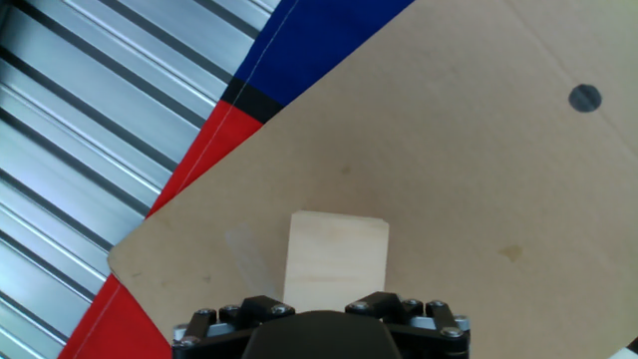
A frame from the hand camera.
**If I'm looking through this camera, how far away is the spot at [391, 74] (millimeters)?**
The range from the camera to the spot at [391, 74] is 329mm.

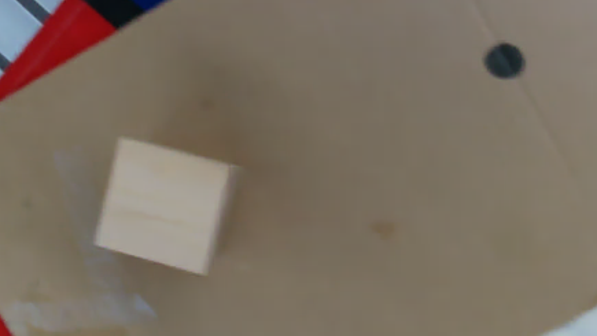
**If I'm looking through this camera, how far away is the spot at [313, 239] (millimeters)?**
The range from the camera to the spot at [313, 239] is 386mm.

